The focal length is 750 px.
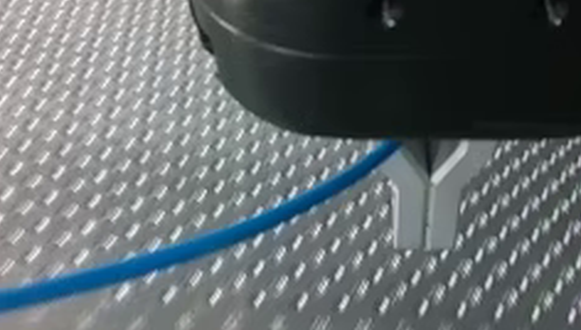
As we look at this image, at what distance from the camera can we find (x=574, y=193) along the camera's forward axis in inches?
17.96

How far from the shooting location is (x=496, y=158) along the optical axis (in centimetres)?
47.6

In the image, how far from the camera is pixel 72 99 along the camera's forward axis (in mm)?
452

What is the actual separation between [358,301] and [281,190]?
87mm

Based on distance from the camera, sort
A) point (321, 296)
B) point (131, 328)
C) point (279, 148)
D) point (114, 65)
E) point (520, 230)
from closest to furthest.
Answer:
point (131, 328)
point (321, 296)
point (520, 230)
point (279, 148)
point (114, 65)

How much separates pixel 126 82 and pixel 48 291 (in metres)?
0.182

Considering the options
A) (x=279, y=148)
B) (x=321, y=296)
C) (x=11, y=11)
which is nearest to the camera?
(x=321, y=296)

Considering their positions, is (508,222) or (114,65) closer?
(508,222)

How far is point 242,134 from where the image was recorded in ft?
1.480

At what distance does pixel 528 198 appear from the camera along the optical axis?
1.456 feet

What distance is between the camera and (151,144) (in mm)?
429

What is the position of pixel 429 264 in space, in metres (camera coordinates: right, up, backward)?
(0.072, -0.052, -0.384)

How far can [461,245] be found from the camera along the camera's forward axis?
1.307 ft

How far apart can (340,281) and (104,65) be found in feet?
0.735

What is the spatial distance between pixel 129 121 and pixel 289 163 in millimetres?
95

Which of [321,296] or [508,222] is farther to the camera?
[508,222]

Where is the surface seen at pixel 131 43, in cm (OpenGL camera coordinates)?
(-10.5, 8.1, -51.8)

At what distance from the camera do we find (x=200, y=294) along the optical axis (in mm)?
342

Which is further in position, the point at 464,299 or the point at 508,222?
the point at 508,222

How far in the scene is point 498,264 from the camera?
0.390 metres

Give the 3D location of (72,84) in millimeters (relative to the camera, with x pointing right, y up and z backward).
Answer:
(-129, 47, -465)

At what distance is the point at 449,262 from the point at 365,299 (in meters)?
0.058

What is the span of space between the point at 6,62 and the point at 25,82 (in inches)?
0.94
